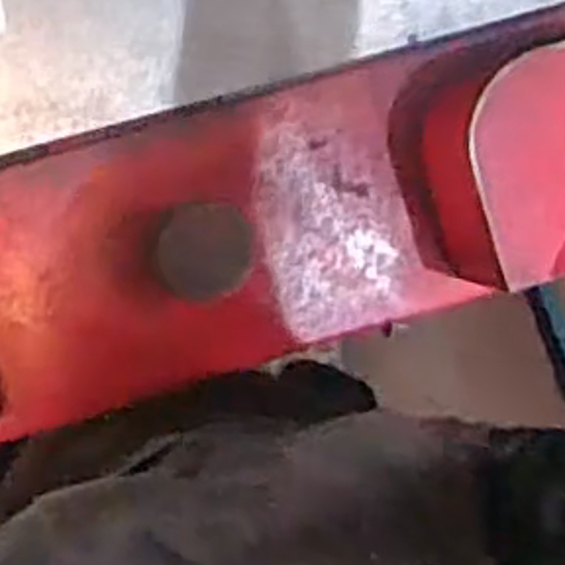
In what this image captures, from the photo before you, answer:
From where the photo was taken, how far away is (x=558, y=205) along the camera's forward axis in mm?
609

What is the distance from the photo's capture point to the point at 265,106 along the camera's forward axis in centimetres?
65.6

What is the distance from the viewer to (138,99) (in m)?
0.53

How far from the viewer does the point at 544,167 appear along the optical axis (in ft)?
2.01

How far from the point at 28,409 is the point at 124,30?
0.23 m

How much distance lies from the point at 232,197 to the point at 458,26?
6.60 inches

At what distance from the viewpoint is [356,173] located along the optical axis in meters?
0.66

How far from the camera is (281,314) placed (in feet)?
2.17

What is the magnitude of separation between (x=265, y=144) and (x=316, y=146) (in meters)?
0.03

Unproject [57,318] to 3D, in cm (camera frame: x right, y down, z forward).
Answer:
(-13.1, 2.1, 63.8)

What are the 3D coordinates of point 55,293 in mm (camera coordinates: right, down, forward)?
(-133, 6, 637)

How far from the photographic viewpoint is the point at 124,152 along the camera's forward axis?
2.093 ft

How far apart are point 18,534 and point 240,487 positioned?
0.247ft

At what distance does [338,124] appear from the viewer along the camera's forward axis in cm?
66.2

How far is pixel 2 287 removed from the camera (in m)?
0.63

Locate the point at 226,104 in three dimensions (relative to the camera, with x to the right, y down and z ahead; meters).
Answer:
(-0.033, -0.106, 0.652)
